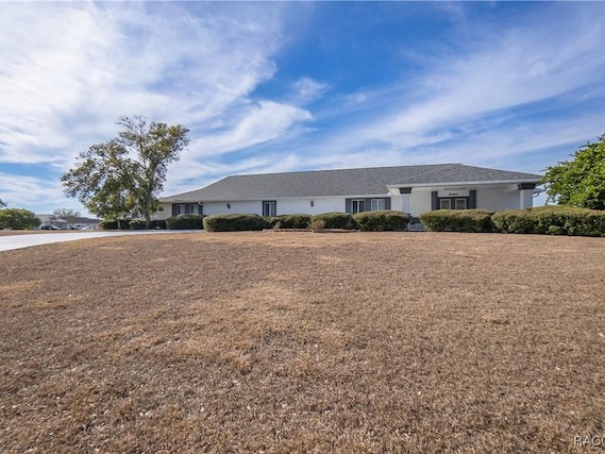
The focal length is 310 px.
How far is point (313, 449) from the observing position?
2.01 m

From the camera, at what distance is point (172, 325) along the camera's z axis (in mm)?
4018

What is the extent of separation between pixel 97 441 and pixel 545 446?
3.00m

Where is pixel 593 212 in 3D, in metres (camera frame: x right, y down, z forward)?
(11.22, -0.57, 11.51)

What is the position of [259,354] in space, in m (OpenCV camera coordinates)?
(-0.44, 1.33, 3.22)

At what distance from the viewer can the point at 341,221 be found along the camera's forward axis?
1879 centimetres

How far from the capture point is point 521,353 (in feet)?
9.90

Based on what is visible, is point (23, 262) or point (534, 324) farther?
point (23, 262)

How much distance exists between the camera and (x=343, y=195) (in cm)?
2283

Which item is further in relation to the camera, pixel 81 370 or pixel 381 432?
pixel 81 370

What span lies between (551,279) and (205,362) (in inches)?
233

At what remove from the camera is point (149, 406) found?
2515mm

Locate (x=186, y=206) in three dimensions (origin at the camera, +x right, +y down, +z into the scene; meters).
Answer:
(-10.24, -1.78, 27.72)

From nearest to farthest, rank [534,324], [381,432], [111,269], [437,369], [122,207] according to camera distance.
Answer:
[381,432] < [437,369] < [534,324] < [111,269] < [122,207]

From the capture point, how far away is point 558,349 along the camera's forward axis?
305 centimetres

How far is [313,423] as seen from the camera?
223 centimetres

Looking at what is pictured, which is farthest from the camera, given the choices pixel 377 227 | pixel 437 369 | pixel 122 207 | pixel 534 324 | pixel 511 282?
pixel 122 207

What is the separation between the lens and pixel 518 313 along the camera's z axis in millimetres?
3976

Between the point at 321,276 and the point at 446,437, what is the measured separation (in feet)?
13.9

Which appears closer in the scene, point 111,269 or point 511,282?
point 511,282

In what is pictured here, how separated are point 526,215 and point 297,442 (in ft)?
49.3

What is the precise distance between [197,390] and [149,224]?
26.2 m

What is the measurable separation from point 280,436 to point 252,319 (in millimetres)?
2055
